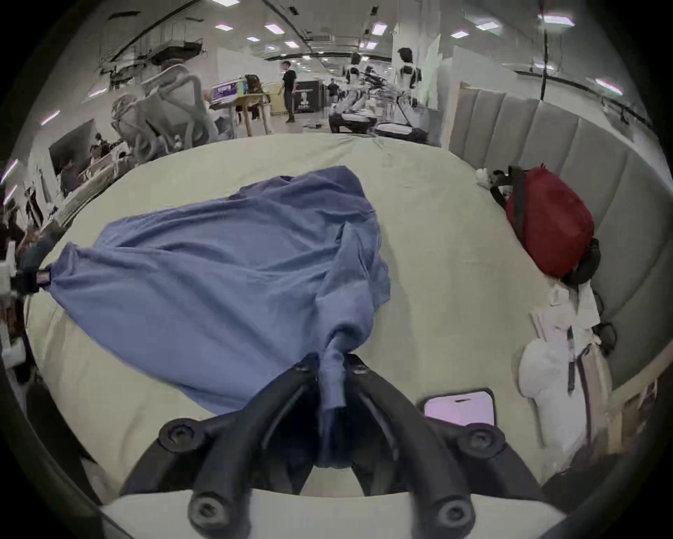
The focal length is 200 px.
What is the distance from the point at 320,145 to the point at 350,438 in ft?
2.425

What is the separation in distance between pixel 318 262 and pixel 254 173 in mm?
366

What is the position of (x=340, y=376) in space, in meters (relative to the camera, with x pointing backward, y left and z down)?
(-0.087, -0.002, 0.051)

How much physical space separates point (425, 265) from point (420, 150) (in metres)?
0.674

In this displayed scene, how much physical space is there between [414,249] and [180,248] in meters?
0.321

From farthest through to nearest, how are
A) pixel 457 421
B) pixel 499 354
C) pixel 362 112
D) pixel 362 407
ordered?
pixel 362 112 > pixel 499 354 > pixel 457 421 > pixel 362 407

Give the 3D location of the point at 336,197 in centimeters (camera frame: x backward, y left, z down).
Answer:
(-28.6, 0.0, -10.9)

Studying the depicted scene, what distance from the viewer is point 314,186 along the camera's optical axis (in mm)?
292

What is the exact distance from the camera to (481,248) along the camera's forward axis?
0.268 m

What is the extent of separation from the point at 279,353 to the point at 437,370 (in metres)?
0.138

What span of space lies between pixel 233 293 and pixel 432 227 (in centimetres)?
29.4

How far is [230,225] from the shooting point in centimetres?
26.0

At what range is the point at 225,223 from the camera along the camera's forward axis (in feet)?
0.865

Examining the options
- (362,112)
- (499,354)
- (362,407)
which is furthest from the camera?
(362,112)

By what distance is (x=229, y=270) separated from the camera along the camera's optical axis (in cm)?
20.0

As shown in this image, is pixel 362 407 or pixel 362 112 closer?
pixel 362 407

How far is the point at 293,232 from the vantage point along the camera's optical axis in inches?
9.90

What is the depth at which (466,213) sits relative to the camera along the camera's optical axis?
34.1 centimetres

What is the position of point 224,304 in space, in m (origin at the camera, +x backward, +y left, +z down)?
(-0.160, 0.101, 0.031)

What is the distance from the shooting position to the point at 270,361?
139mm

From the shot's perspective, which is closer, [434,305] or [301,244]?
[434,305]

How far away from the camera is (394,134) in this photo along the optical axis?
218.6cm

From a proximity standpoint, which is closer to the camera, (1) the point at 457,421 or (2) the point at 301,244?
(1) the point at 457,421
